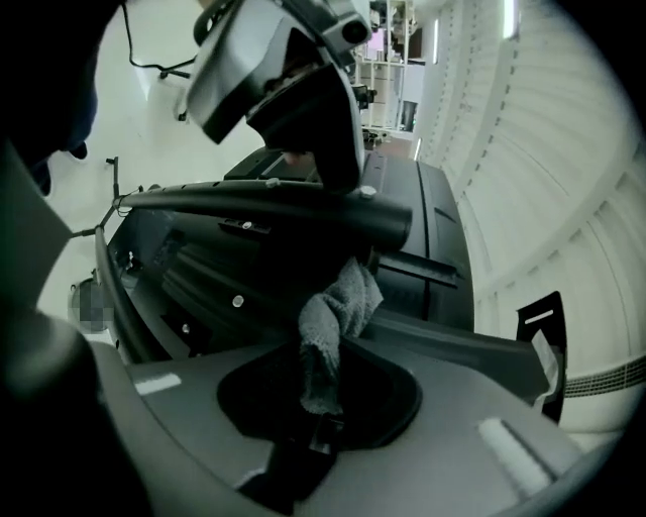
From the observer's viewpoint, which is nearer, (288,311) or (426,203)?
(288,311)

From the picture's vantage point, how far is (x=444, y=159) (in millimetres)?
2498

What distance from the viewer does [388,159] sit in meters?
0.424

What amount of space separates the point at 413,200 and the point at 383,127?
5.303m

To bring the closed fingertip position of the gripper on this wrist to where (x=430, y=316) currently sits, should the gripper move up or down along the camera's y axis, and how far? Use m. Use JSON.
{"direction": "down", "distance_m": 0.035}

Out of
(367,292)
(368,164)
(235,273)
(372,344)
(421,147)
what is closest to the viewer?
(372,344)

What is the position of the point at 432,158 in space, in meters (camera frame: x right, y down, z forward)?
(2.681, -2.482, 2.900)

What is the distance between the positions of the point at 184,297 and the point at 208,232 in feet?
0.569

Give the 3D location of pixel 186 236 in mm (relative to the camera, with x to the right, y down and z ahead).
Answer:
(-303, -47, 266)

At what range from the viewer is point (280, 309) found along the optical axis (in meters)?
0.126

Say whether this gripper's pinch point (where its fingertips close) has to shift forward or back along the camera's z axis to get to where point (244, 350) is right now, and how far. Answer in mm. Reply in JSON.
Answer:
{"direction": "back", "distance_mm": 40}

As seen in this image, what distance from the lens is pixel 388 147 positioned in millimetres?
3938

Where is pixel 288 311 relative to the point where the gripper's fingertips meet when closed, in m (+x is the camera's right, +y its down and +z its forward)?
(-0.025, -0.005, 0.024)

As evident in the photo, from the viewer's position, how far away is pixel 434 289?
217mm

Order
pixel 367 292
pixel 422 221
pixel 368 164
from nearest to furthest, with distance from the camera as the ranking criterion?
pixel 367 292 → pixel 368 164 → pixel 422 221

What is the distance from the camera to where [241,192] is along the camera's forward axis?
146mm

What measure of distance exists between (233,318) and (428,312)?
255 mm

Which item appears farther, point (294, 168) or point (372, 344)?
point (294, 168)

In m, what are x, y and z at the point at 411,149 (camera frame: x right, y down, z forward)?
(2.676, -3.328, 3.728)

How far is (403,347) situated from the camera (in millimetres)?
110

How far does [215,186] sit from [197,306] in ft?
0.474

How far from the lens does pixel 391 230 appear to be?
11.7cm

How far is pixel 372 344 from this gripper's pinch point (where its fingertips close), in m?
0.044

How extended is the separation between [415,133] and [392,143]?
776 millimetres

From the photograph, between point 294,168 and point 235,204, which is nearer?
point 235,204

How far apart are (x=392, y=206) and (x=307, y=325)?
0.111 metres

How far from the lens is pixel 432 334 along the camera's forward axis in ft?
0.337
